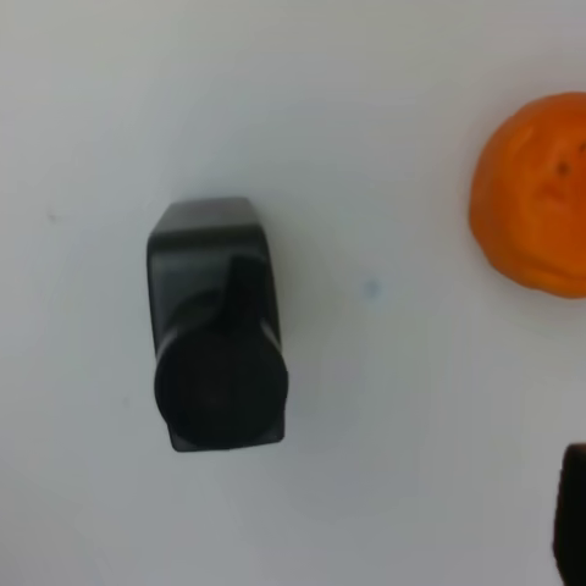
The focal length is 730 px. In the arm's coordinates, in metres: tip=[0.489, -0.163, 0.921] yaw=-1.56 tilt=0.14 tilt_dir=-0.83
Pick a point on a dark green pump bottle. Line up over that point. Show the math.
Dark green pump bottle: pixel (219, 331)
Where the gripper would land: (243, 358)
Gap right in the image ≈ -0.005 m
Gap up in the image ≈ 0.006 m
Image right, in the arm's axes = (cos(yaw), sin(yaw)) = (cos(-1.56), sin(-1.56)) = (0.011, -1.000)
Image up, in the arm's axes = (-sin(yaw), cos(yaw)) = (1.000, 0.011)
Move = gap right · image right + gap up · image up = -0.005 · (0.011, -1.000) + 0.006 · (1.000, 0.011) = (0.006, 0.005) m
Goal = tip + move = (0.489, -0.163) + (0.006, 0.005) = (0.495, -0.158) m
Length of the move = √(0.006² + 0.005²) = 0.008 m
Lined up to begin with (within 0.02 m)? 0.008 < 0.02, so yes
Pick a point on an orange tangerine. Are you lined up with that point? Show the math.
Orange tangerine: pixel (557, 194)
Where the gripper would land: (243, 358)
Gap right in the image ≈ 0.113 m
Gap up in the image ≈ 0.024 m
Image right, in the arm's axes = (cos(yaw), sin(yaw)) = (cos(-1.56), sin(-1.56)) = (0.011, -1.000)
Image up, in the arm's axes = (-sin(yaw), cos(yaw)) = (1.000, 0.011)
Move = gap right · image right + gap up · image up = 0.113 · (0.011, -1.000) + 0.024 · (1.000, 0.011) = (0.025, -0.113) m
Goal = tip + move = (0.489, -0.163) + (0.025, -0.113) = (0.514, -0.276) m
Length of the move = √(0.025² + (-0.113)²) = 0.116 m
Lined up (within 0.02 m)? 0.116 ≥ 0.02, so no
